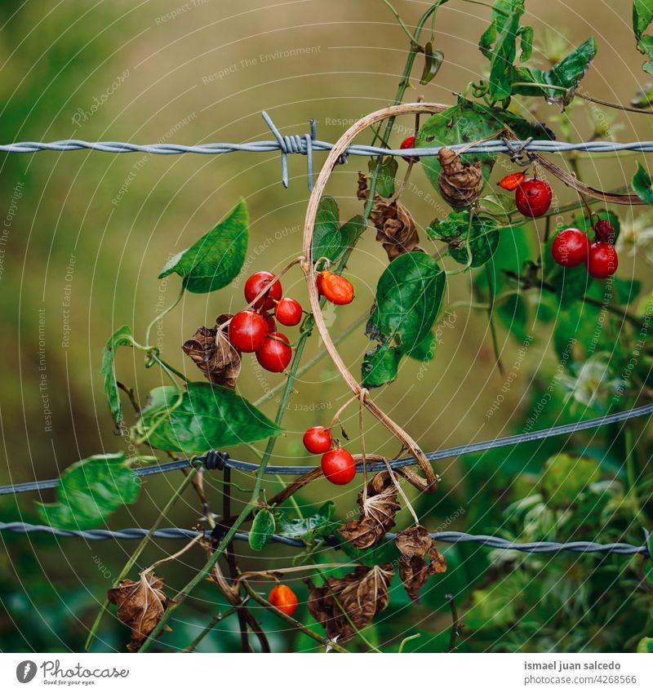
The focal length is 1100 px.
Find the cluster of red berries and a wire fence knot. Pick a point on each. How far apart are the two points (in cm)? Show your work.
Cluster of red berries: pixel (264, 323), depth ≈ 45.5 cm
Wire fence knot: pixel (293, 148), depth ≈ 46.7 cm
Difference across the image ≈ 7.5 cm
Depth difference = 46.7 − 45.5 = 1.2 cm
Straight-line distance = √(difference across the image² + depth difference²) = √(7.5² + 1.2²) = 7.6 cm
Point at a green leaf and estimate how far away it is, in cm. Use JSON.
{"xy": [200, 419], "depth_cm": 47.1}
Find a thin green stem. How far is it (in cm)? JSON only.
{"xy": [139, 552], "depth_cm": 51.0}
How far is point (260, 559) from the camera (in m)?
0.57
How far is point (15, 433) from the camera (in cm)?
57.0
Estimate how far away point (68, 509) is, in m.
0.49
